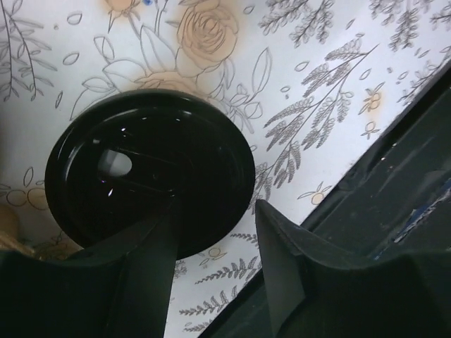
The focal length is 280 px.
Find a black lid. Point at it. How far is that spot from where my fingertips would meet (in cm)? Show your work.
Where the fingertips would meet: at (217, 205), depth ≈ 14.9 cm
Black lid: at (190, 155), depth ≈ 13.5 cm
Forward = object depth - fingertip depth = 13.5 - 14.9 = -1.4 cm
Right of the fingertips ≈ -1.3 cm
Down from the fingertips ≈ -2.6 cm
Straight-line distance = sqrt(forward^2 + right^2 + down^2) = sqrt((-1.4)^2 + (-1.3)^2 + (-2.6)^2) = 3.2 cm
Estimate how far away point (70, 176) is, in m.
0.127
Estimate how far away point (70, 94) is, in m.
0.121
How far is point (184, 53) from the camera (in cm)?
12.3
